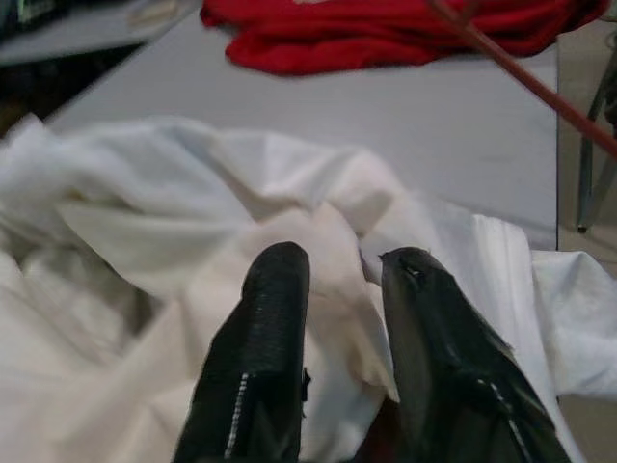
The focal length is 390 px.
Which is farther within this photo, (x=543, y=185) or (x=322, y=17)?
(x=322, y=17)

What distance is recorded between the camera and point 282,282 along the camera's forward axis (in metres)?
0.077

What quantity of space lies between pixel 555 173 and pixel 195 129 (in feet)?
0.846

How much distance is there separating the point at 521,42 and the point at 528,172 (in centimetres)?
18.3

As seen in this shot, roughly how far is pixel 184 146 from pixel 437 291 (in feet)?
0.505

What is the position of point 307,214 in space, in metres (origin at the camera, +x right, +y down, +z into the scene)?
(-0.003, -0.008, 0.191)

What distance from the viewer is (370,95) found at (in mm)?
426

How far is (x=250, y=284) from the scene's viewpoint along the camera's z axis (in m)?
0.077

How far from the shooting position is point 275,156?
0.209 metres

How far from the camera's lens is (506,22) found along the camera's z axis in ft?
1.288

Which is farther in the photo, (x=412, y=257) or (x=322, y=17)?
(x=322, y=17)

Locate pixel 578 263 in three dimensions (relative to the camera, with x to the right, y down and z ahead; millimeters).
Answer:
(137, 17, 201)

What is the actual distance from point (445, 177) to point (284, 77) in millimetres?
286

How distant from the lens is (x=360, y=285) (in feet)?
0.408

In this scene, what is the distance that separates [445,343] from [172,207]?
0.161m

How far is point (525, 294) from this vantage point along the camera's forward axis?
188mm

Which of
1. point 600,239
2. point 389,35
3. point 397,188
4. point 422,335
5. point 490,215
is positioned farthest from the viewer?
point 600,239

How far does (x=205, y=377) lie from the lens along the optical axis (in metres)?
0.060

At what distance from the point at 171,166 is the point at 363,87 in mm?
310

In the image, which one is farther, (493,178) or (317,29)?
(317,29)

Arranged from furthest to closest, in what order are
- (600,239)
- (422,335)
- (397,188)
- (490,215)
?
(600,239) > (490,215) > (397,188) > (422,335)

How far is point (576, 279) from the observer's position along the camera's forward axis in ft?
0.665

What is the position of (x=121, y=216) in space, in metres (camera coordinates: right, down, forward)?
(-0.095, -0.007, 0.194)
